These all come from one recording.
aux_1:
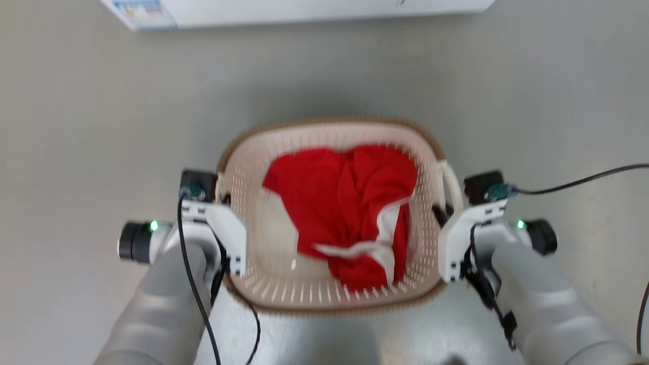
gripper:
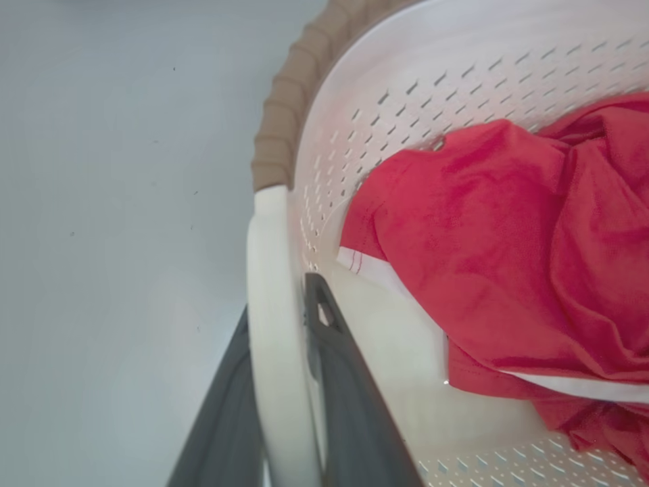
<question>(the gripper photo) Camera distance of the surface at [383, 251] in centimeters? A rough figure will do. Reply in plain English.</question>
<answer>Somewhere near 22 centimetres.</answer>
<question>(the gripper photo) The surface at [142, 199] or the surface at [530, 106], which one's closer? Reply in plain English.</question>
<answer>Going with the surface at [530, 106].</answer>
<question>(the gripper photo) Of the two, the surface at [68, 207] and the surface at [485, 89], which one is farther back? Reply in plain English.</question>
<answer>The surface at [68, 207].</answer>
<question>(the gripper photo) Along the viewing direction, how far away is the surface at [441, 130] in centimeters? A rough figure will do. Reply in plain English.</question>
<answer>Approximately 21 centimetres.</answer>
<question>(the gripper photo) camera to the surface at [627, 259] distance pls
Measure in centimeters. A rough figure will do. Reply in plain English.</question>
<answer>About 19 centimetres from the camera.</answer>
